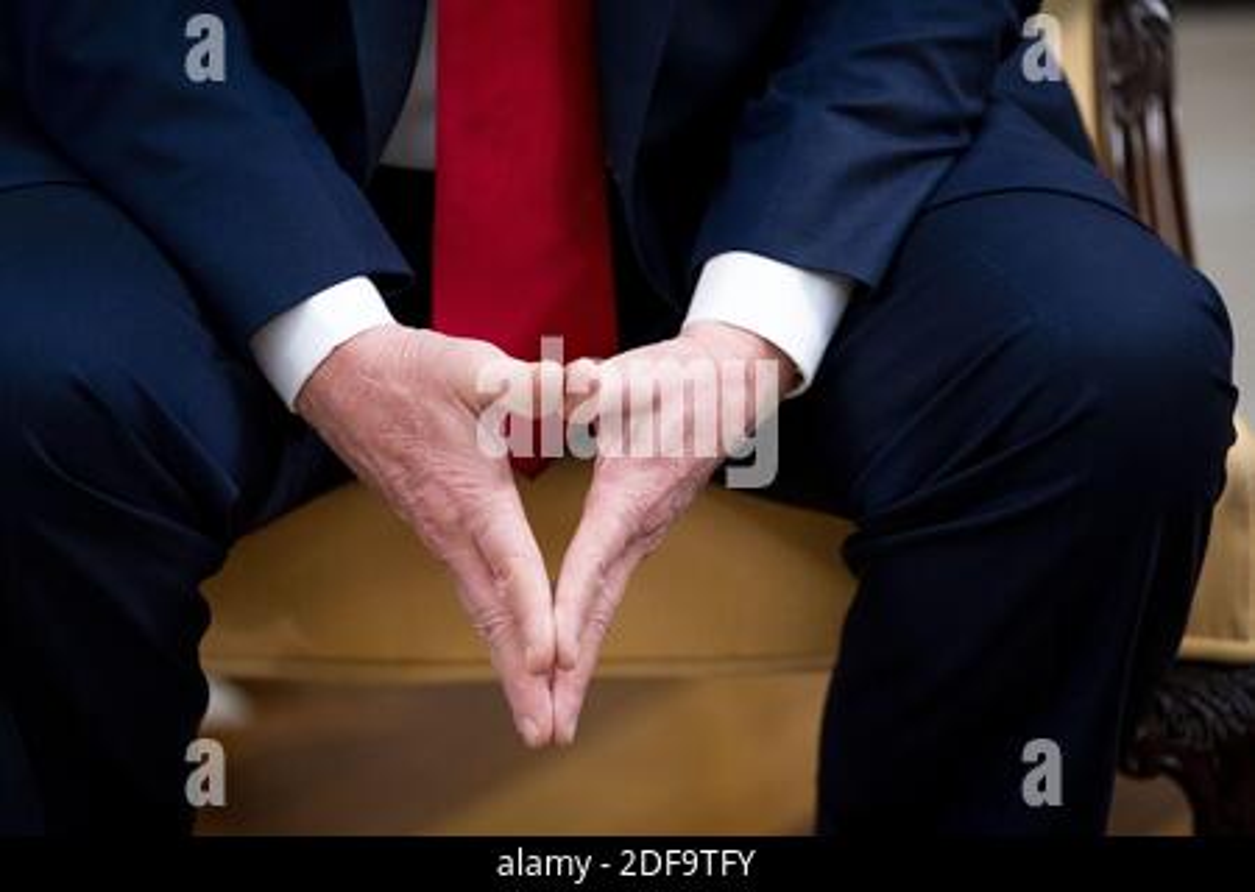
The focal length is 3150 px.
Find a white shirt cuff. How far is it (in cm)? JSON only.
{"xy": [773, 305], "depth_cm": 141.3}
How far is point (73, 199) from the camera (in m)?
1.447
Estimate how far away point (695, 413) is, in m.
1.393
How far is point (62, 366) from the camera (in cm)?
135.9
